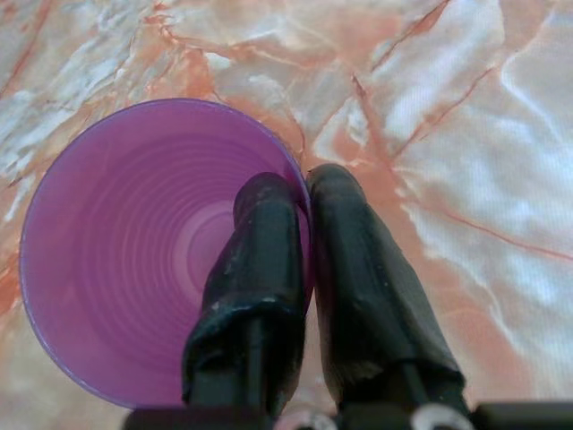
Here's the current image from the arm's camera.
In the actual world, the point at (90,167) is how far from the point at (182,23) in millimeters? Roughly 215mm in a straight line.
what is distance of the cup @ (134,251) to the camera
(Unit: millimeters) It's roughly 134mm from the lens.
What distance is the point at (492,29) from the camera at in millimeters? I'd say 181mm.
Compute the depth of the point at (383,180) in camera coordinates. (Unit: millimeters) The camera is 164mm from the point at (383,180).
Say the depth of the point at (183,166). (Unit: millimeters) About 133mm from the camera.
